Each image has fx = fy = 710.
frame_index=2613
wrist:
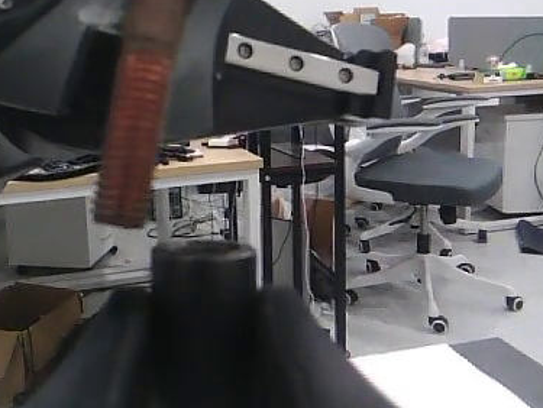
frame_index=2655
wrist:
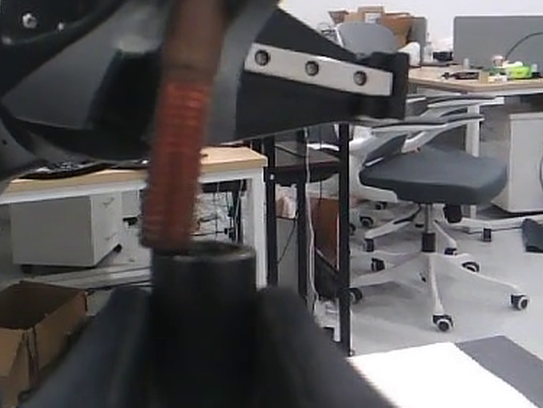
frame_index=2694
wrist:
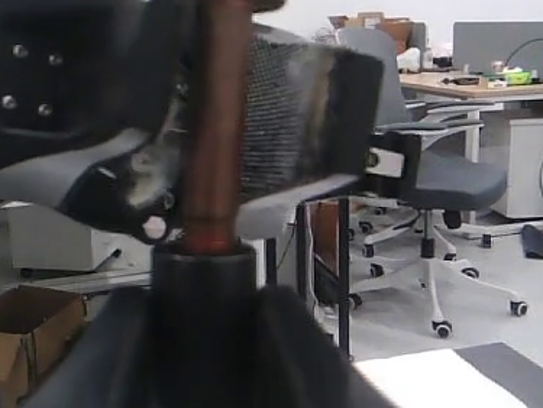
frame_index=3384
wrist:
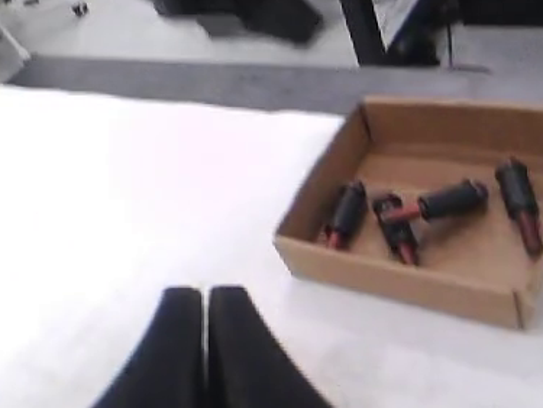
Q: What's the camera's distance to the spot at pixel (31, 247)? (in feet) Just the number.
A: 2.0
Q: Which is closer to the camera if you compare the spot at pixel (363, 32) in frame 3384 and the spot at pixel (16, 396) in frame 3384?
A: spot at pixel (16, 396) in frame 3384
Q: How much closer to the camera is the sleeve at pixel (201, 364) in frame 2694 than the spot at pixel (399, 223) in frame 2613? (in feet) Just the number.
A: 10.2
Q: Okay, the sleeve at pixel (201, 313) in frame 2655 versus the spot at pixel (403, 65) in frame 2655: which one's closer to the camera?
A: sleeve at pixel (201, 313) in frame 2655
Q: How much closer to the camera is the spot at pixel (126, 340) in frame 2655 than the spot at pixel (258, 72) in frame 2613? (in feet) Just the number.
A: 0.3
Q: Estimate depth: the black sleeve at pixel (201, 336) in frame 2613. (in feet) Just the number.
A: 0.4
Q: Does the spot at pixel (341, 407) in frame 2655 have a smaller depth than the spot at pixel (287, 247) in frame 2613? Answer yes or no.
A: Yes.
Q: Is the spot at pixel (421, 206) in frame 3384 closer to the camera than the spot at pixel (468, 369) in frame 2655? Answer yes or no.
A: Yes.
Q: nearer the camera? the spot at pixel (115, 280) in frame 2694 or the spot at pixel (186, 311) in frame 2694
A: spot at pixel (186, 311) in frame 2694
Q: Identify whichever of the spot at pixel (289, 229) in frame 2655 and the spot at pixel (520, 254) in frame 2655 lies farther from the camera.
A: spot at pixel (520, 254) in frame 2655
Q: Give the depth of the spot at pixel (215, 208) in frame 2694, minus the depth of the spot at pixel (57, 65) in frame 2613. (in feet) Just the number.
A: -0.1
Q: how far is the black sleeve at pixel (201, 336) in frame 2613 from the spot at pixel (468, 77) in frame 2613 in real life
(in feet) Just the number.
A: 12.2
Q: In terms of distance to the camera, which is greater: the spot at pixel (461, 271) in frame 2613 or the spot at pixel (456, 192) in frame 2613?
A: spot at pixel (461, 271) in frame 2613
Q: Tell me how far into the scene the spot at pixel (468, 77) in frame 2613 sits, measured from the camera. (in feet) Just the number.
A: 11.9
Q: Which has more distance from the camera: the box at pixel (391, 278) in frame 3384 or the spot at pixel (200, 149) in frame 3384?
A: spot at pixel (200, 149) in frame 3384
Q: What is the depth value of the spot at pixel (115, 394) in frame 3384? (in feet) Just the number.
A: 0.3
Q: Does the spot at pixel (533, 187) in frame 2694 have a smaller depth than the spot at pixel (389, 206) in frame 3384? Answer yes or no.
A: No.
